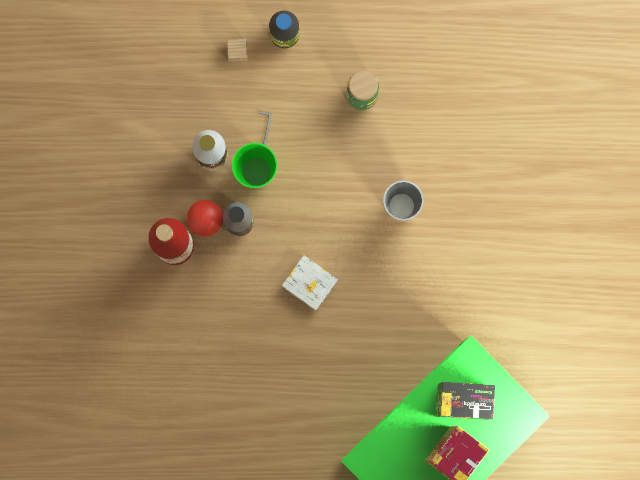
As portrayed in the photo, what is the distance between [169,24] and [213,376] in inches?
27.81

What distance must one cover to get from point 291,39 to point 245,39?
10.3 cm

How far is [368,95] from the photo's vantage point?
442.3 centimetres

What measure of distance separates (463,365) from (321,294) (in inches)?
14.97

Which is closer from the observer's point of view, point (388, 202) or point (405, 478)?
point (405, 478)

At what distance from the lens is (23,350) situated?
4516mm

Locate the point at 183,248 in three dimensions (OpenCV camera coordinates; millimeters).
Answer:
(-258, 16, 4341)

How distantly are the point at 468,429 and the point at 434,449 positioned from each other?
0.09 metres

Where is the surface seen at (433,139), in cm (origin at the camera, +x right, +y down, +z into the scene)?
(22.5, -19.9, 455.0)

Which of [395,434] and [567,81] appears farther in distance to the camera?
[567,81]

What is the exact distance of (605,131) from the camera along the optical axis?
4.55m

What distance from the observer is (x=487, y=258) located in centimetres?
453.0

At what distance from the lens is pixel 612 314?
4.52 meters

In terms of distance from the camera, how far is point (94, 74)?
4563mm

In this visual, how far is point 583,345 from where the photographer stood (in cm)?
451.4

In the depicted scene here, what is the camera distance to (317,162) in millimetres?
4547
